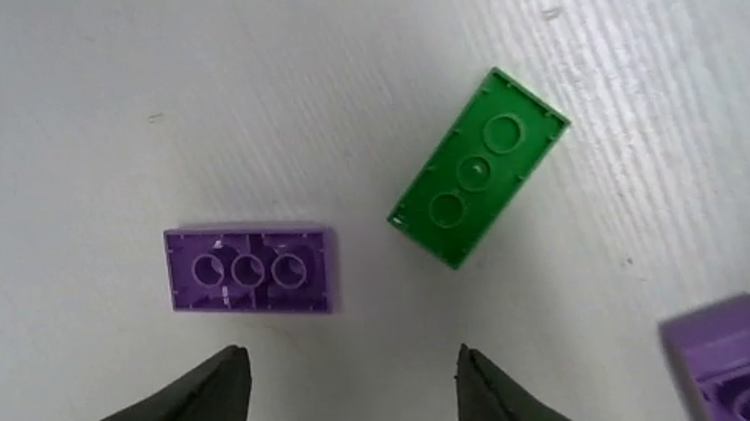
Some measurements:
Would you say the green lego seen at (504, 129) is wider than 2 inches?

No.

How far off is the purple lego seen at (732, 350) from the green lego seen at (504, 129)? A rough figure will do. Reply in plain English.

The green lego seen at (504, 129) and the purple lego seen at (732, 350) are 4 inches apart.

